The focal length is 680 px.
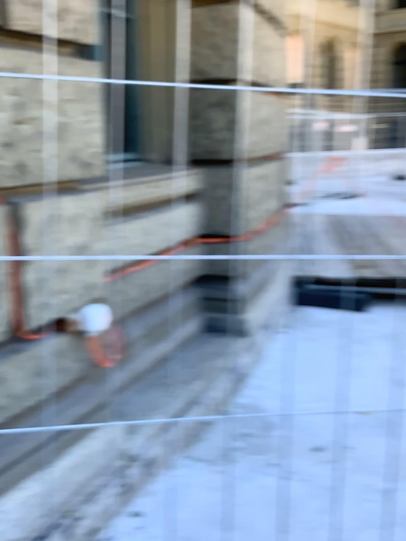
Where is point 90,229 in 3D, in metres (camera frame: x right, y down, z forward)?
(-0.49, -0.18, 2.92)

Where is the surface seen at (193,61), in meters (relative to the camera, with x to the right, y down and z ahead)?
(-0.06, -1.36, 4.31)

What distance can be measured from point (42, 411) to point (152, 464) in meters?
0.84

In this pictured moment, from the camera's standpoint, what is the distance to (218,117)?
451 centimetres

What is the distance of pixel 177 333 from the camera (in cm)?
415

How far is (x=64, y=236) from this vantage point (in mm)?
2542

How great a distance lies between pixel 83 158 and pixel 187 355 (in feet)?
5.78

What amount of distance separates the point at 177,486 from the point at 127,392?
517 mm

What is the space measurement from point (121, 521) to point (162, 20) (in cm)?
293

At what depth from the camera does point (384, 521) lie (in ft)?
9.71

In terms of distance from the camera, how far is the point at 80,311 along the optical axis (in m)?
2.67

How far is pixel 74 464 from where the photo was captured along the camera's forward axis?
2619mm

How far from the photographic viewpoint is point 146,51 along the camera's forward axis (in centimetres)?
419

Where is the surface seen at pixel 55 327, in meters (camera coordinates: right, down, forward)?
(-0.56, 0.21, 2.55)

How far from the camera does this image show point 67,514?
2.60 m

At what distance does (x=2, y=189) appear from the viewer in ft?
7.15
